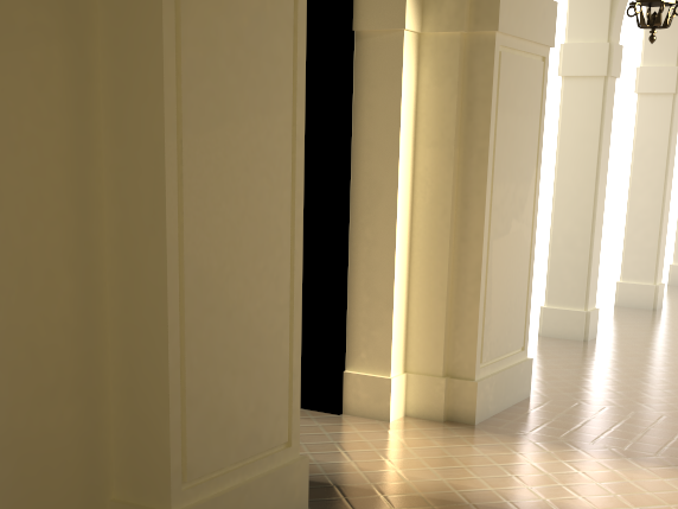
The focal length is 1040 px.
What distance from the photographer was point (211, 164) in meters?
6.18

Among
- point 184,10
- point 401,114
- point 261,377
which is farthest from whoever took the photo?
point 401,114

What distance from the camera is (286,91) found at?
268 inches

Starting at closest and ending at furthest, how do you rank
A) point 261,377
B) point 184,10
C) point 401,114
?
point 184,10 → point 261,377 → point 401,114

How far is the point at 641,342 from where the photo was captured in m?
14.7

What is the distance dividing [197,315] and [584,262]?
947cm

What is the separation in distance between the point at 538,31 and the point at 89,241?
5.86 metres

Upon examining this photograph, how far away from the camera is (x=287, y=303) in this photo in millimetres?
6964

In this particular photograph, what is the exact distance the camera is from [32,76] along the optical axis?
5.60 meters

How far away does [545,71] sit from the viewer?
10.7 meters

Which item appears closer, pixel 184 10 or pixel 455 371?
pixel 184 10

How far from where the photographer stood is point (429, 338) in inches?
393

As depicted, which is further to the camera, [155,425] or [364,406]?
[364,406]

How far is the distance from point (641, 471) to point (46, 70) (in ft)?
18.5

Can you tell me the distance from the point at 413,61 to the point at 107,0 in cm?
431

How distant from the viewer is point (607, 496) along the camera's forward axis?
780 cm

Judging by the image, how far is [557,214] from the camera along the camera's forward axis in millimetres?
14761

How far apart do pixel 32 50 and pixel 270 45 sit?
1562mm

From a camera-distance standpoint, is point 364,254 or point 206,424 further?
point 364,254

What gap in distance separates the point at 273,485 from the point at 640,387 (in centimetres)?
623

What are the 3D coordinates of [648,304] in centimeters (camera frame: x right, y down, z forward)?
(536, 86, 1793)

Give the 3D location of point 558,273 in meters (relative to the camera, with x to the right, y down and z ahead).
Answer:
(3.12, 0.27, 14.80)

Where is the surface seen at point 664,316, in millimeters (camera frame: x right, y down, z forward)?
(5413, 1018, 17218)
